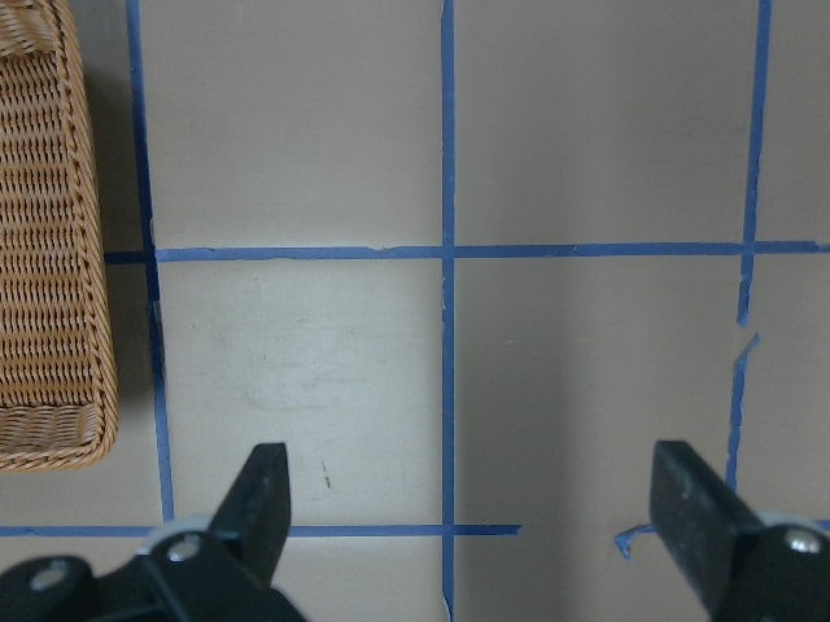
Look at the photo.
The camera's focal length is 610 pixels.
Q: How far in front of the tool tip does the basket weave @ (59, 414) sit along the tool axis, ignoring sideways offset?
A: 11.5 in
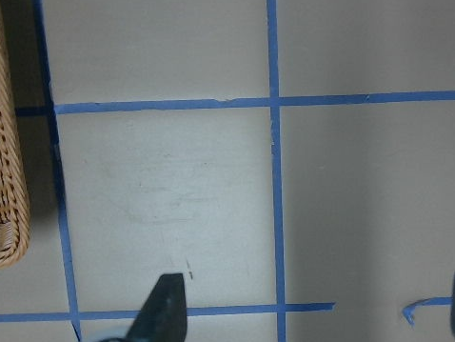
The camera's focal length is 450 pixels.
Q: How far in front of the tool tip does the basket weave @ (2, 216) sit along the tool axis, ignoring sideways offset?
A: 11.6 in
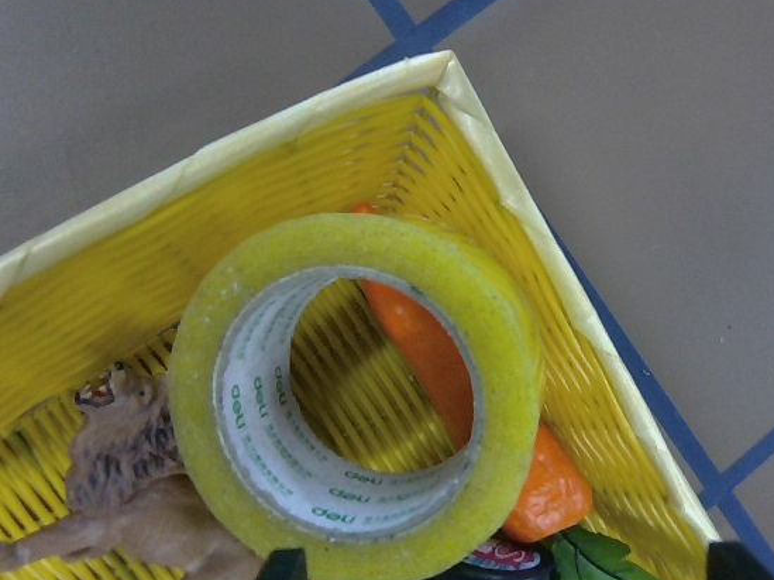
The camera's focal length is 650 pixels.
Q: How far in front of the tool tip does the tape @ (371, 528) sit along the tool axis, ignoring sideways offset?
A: 1.3 in
